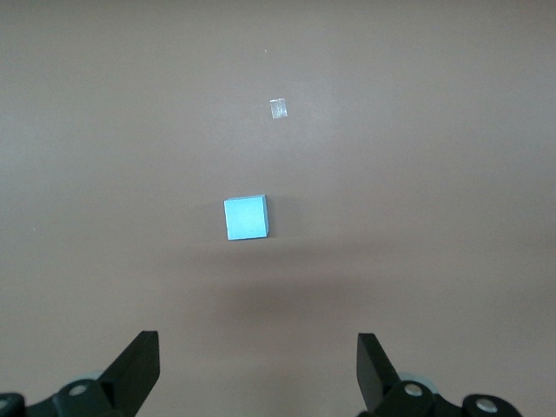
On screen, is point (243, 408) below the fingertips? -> Yes.
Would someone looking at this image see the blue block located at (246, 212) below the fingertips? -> No.
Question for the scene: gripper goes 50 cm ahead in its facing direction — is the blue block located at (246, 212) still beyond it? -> No.
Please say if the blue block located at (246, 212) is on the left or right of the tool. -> left
